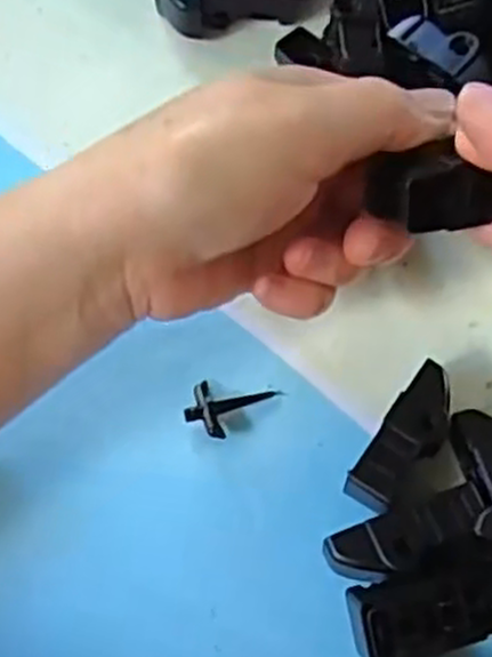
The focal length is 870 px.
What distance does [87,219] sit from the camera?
21.3cm

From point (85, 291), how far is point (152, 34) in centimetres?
17.1

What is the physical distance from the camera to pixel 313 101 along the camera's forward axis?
219 mm

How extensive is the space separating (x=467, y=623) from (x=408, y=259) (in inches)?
5.14

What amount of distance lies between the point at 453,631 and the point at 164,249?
135 millimetres

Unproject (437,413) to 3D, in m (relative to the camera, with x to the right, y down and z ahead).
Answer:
(0.060, 0.026, 0.270)

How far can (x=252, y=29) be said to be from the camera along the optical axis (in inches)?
14.27

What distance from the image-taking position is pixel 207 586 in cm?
27.1

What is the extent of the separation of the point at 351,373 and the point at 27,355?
113 mm

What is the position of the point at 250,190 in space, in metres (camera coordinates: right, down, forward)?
(0.001, -0.033, 0.215)

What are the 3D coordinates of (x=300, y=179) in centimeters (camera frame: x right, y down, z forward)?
(1.4, -3.7, 22.1)

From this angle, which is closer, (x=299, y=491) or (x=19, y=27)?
(x=299, y=491)

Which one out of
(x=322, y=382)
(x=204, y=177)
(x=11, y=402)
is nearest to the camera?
(x=204, y=177)

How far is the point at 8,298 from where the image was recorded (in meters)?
0.222

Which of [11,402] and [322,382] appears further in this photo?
[322,382]

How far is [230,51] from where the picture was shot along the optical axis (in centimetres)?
35.5

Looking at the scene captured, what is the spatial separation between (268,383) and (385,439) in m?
0.049

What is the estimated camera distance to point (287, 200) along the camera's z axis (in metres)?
0.222

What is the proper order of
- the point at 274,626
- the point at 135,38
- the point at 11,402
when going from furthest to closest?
1. the point at 135,38
2. the point at 274,626
3. the point at 11,402

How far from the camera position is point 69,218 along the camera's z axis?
214 millimetres

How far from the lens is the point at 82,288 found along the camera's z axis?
0.223 meters

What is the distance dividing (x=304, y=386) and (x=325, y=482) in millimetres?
34

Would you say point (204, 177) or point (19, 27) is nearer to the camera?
point (204, 177)
